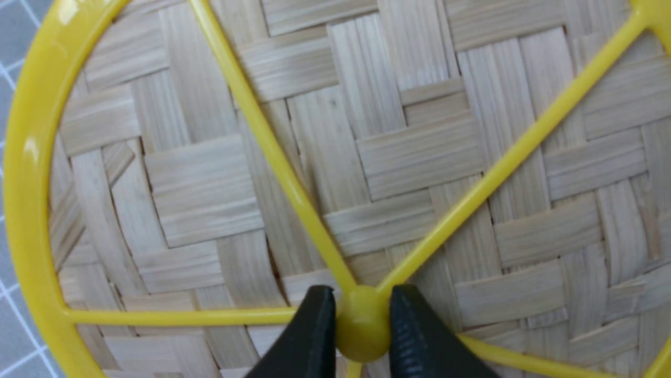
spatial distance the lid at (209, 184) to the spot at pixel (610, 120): 10.6 cm
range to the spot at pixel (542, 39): 11.7 cm
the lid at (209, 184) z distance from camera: 12.8 cm
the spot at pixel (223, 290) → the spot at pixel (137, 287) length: 2.6 cm
